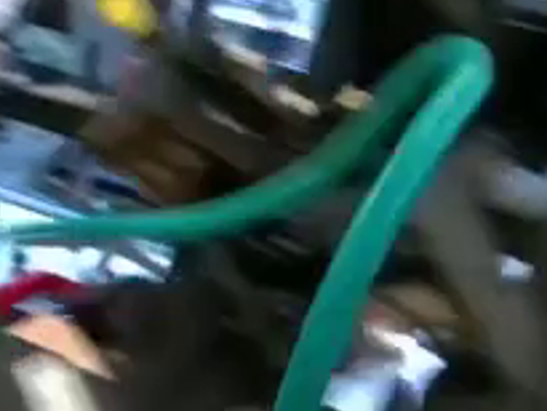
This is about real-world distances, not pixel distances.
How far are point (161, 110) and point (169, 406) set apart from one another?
8.4 centimetres

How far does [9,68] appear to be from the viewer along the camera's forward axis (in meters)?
2.265

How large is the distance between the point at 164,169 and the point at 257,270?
51mm

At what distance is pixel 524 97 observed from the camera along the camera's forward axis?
0.321m

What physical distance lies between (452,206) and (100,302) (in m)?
0.153

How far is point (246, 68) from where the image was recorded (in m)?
0.253

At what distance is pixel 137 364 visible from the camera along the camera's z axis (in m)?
0.238

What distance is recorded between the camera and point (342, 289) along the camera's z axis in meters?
0.098

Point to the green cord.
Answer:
[356,244]

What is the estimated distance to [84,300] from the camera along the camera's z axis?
32.1 cm

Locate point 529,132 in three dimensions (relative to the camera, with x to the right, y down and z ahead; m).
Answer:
(0.093, -0.026, 0.333)

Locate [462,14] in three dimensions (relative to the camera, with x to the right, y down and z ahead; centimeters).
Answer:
(5.5, -5.6, 27.0)

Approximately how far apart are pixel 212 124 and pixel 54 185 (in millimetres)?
3230

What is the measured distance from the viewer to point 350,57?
28.0cm

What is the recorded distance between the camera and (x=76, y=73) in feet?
7.642
